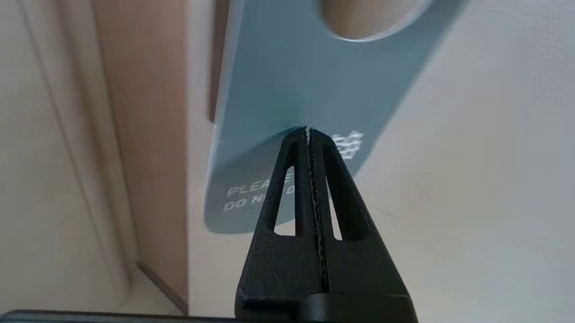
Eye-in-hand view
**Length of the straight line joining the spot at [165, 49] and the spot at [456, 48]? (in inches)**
Around 15.8 inches

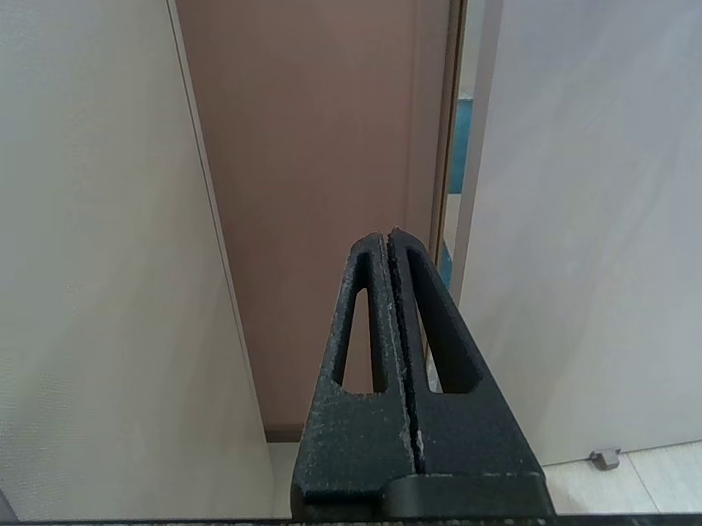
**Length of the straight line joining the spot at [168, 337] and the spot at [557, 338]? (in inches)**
Around 20.5 inches

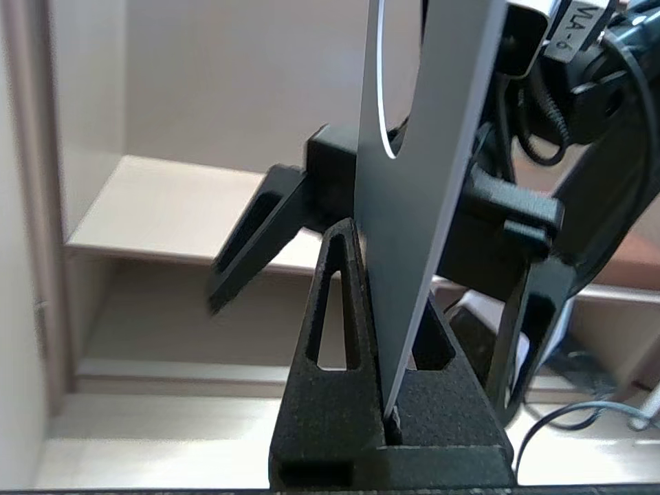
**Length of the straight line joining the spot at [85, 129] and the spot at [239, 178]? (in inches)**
Around 17.5 inches

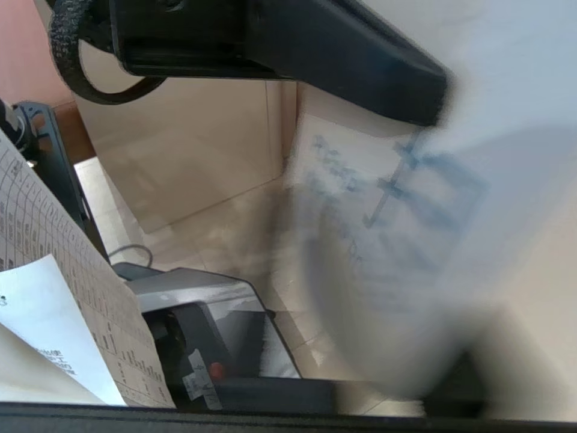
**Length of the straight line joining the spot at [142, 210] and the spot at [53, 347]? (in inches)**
Around 33.5 inches

